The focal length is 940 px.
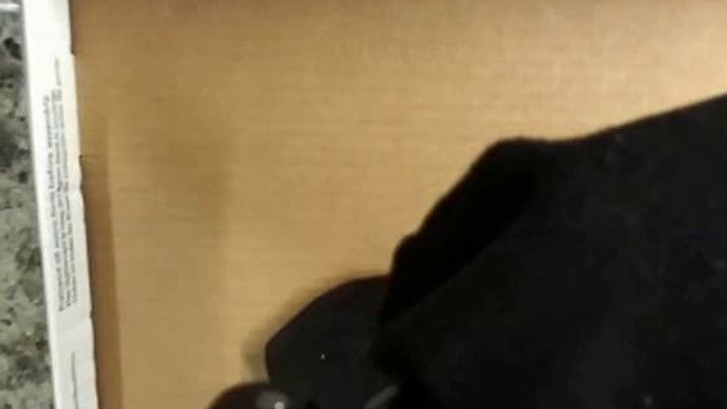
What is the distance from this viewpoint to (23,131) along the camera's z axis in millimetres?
421

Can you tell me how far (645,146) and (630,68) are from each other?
28.9cm

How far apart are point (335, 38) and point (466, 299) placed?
291 millimetres

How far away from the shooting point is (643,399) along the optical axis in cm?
11.4

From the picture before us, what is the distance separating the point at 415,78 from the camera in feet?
1.32

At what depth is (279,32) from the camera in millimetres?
399

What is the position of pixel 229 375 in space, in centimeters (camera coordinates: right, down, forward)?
(-6.2, 8.0, 43.4)

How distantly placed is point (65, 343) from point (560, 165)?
33.4 centimetres

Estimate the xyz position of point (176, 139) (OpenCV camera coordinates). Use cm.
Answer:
(-8.0, -2.7, 41.2)

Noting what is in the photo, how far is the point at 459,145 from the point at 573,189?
0.943 ft

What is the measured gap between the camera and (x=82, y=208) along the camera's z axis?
0.41 meters

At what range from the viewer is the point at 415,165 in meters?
0.41

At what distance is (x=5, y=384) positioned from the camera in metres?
0.44

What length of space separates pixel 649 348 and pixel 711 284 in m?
0.01

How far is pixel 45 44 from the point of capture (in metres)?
0.39

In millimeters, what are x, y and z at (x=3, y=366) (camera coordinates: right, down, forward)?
(-168, 76, 442)

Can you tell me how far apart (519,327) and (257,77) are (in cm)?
30.3

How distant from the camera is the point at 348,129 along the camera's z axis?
1.335 ft

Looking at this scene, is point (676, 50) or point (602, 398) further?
point (676, 50)

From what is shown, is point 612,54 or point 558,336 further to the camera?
point 612,54
